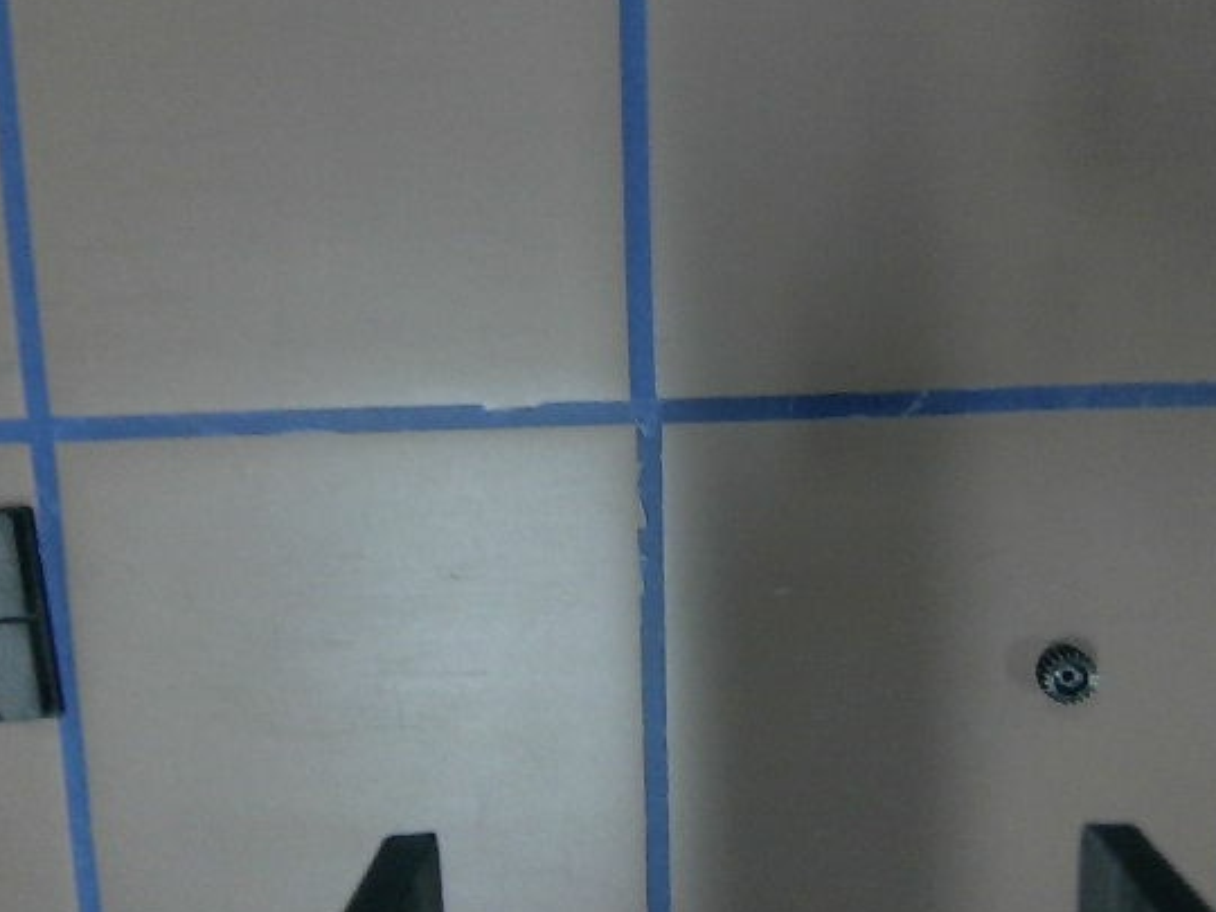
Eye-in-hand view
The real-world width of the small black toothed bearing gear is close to 24 mm.
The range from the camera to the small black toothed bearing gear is 414 mm.
